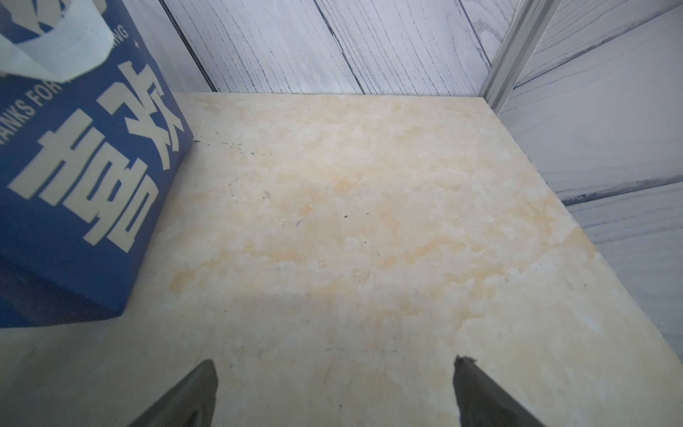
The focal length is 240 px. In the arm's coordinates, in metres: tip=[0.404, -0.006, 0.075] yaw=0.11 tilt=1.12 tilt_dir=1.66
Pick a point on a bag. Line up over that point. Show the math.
Bag: pixel (96, 135)
Going straight down, the gripper lands at: (333, 385)
Gap right in the image ~ -0.150 m
Gap up in the image ~ 0.111 m
Image right, in the arm's axes = (cos(yaw), sin(yaw)) = (cos(0.11), sin(0.11)) = (0.994, 0.110)
Image up, in the arm's axes = (-sin(yaw), cos(yaw)) = (-0.110, 0.994)
Move = gap right * image right + gap up * image up = -0.150 * (0.994, 0.110) + 0.111 * (-0.110, 0.994) = (-0.161, 0.094) m
Goal = tip + move = (0.404, -0.006) + (-0.161, 0.094) = (0.243, 0.088) m
Length of the move = sqrt((-0.161)**2 + 0.094**2) = 0.186 m
Lined up before the move (within 0.02 m)? 0.186 >= 0.02, so no
